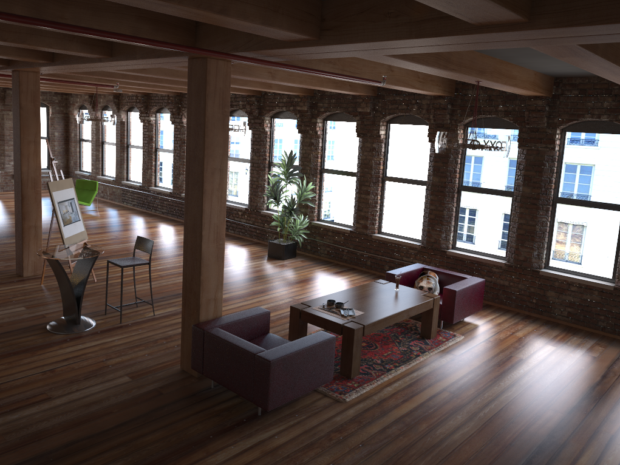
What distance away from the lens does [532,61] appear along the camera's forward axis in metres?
5.96

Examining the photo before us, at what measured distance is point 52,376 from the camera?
5.24 meters

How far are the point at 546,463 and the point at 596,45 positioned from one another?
319 centimetres

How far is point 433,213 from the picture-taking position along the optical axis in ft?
28.8

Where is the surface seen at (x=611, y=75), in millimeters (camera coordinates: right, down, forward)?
(2677, -1395, 4723)

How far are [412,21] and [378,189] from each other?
20.9 feet

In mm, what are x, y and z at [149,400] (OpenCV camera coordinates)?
(-1444, 1509, 4902)

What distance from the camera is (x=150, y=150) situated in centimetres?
1429

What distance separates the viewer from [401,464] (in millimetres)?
4210

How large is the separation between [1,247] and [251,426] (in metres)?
7.53

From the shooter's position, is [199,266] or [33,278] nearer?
[199,266]

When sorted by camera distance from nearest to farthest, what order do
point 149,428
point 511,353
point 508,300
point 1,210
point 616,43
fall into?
point 616,43 < point 149,428 < point 511,353 < point 508,300 < point 1,210

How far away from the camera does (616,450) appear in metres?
4.57

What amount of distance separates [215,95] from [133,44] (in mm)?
825

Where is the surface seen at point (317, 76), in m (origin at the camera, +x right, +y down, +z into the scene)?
(0.11, -2.36, 8.04)

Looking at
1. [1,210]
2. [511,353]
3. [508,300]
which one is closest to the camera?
[511,353]

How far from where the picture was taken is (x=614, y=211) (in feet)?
23.5

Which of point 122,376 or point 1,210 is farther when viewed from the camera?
point 1,210

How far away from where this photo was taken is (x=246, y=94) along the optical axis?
11035 millimetres

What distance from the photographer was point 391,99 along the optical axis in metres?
9.04

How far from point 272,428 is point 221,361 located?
75 centimetres

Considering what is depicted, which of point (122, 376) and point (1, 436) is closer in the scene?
point (1, 436)

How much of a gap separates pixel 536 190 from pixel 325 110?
4150mm
